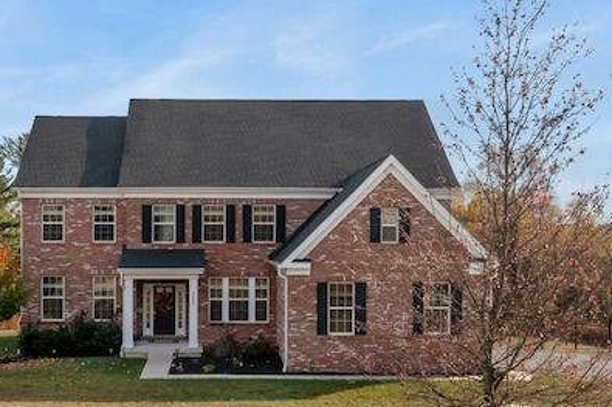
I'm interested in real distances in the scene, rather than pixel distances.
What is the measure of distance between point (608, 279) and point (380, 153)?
19.7 meters

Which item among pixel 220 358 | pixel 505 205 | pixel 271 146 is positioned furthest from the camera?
pixel 271 146

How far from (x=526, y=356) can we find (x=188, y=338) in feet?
65.2

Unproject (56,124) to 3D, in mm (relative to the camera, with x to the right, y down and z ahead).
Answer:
(-11459, -3632, 31201)

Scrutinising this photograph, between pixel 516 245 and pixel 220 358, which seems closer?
pixel 516 245

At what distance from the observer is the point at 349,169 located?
94.5 ft

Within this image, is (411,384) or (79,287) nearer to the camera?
(411,384)

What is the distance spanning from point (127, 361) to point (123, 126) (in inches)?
478

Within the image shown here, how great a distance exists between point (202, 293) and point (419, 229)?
9.42m

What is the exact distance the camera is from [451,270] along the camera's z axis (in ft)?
34.5

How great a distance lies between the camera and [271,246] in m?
27.6

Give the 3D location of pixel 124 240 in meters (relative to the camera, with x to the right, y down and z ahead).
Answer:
(-7.36, 1.51, 27.65)

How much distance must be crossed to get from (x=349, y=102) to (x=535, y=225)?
2369 cm

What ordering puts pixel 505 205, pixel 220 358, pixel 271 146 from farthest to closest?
pixel 271 146, pixel 220 358, pixel 505 205

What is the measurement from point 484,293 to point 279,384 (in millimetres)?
12809

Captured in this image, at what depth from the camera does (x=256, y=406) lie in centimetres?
1807

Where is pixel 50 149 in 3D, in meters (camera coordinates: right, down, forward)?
(-11.14, -2.37, 29.55)

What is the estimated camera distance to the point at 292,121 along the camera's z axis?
31177 millimetres

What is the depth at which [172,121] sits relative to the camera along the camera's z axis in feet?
101

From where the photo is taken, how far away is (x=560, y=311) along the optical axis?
10.2m

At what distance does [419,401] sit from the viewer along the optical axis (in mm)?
19011

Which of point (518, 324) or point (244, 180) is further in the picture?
point (244, 180)

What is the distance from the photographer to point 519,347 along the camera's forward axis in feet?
28.8
